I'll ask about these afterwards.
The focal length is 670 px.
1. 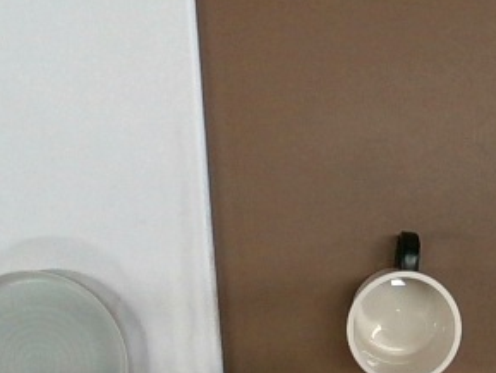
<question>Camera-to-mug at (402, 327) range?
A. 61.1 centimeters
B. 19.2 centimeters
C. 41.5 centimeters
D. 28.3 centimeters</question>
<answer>A.</answer>
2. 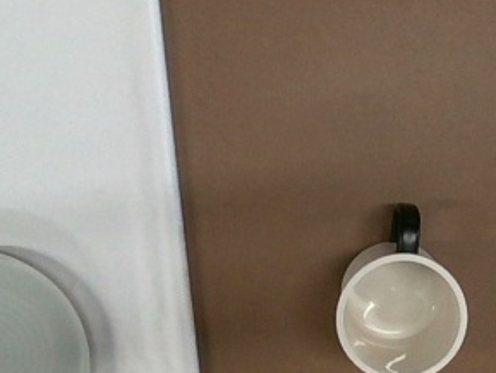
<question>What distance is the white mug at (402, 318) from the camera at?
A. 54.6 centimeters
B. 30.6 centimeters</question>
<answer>A.</answer>
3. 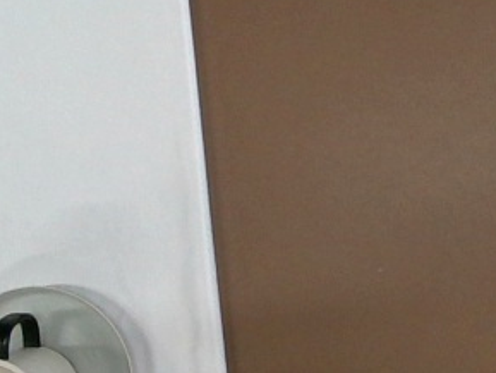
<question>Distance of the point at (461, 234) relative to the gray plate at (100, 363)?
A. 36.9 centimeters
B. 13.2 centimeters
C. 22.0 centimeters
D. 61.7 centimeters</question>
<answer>A.</answer>
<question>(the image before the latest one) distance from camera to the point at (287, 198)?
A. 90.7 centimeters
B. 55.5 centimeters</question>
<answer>B.</answer>
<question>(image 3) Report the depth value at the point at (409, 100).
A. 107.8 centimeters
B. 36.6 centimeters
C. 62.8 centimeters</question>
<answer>C.</answer>
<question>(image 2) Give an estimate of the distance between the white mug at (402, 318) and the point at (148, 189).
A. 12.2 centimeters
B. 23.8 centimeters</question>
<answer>B.</answer>
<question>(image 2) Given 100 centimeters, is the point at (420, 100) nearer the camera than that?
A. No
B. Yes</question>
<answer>B.</answer>
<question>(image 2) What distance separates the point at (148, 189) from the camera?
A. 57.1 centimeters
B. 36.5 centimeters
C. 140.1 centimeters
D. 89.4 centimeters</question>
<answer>A.</answer>
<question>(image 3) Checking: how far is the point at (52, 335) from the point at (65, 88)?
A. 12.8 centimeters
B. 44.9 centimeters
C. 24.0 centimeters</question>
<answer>C.</answer>
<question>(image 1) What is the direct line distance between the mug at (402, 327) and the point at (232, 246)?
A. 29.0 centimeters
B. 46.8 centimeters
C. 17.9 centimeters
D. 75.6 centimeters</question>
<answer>C.</answer>
